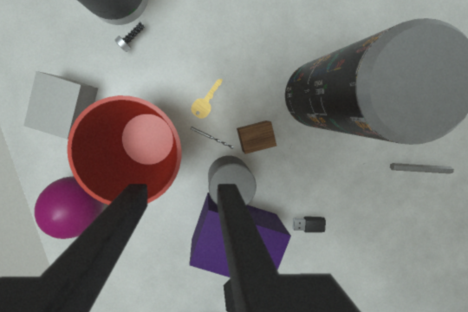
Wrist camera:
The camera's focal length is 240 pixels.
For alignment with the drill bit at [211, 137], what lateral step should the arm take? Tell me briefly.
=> Approximately 21 millimeters to the right.
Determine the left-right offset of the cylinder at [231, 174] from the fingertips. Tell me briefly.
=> Just about 39 millimeters to the right.
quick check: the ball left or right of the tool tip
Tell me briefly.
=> Going by the photo, left.
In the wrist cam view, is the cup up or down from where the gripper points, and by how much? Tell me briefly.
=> It's 10 millimeters up.
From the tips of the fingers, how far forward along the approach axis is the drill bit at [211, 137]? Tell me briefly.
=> Estimated 110 millimeters.
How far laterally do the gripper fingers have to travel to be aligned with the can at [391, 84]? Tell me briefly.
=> 109 millimeters to the right, more or less.
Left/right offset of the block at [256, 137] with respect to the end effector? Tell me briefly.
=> Roughly 65 millimeters to the right for the block at [256, 137].
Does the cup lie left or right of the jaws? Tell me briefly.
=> Left, no doubt.
